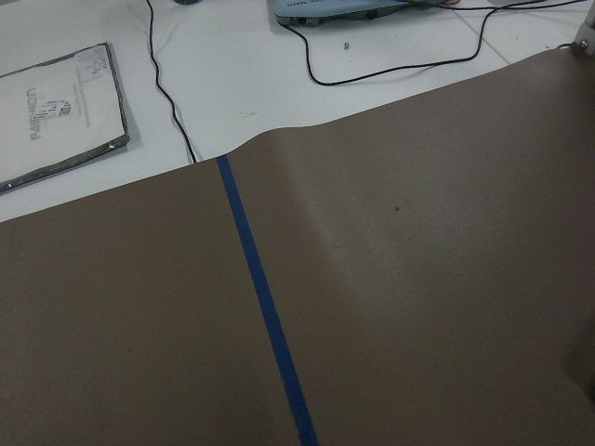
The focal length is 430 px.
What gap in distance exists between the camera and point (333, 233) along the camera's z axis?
0.34 metres

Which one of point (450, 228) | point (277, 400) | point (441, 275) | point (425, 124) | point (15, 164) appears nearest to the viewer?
point (277, 400)

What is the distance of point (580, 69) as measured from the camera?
0.41 m

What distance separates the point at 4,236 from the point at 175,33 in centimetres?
47.8

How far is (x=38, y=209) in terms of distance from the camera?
20.76 inches

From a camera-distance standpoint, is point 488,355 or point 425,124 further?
point 425,124

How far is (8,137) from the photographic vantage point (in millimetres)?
605

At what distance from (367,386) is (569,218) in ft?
0.65

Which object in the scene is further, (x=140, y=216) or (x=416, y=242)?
(x=140, y=216)

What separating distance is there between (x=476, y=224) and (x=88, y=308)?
0.978 ft

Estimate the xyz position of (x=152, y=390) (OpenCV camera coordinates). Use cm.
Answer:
(-9.5, 10.8, 28.3)

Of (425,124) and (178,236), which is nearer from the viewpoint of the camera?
(178,236)

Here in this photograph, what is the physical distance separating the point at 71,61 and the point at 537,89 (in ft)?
2.21

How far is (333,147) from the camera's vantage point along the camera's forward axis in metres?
0.39

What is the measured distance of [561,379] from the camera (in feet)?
0.85

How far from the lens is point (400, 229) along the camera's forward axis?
13.09 inches

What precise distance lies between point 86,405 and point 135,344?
0.154 feet

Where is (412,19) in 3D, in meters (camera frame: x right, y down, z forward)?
(0.177, -0.320, 0.669)

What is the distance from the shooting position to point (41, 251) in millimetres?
357

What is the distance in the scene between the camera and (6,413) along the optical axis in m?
0.28

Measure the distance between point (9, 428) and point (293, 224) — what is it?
0.24 metres

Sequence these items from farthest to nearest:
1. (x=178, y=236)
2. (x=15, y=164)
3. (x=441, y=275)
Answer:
1. (x=15, y=164)
2. (x=178, y=236)
3. (x=441, y=275)

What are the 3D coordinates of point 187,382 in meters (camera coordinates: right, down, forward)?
(-0.072, 0.103, 0.283)
